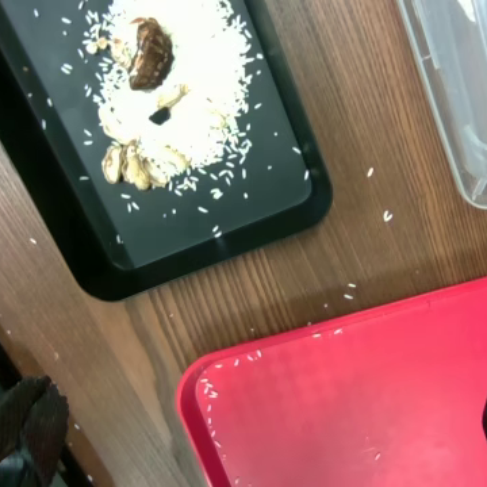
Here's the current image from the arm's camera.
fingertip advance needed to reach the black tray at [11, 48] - 25.7 cm
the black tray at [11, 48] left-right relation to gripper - left
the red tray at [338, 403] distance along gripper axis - 20.6 cm
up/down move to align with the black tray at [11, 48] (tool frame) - 6.2 cm up
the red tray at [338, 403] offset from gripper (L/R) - 5.4 cm right
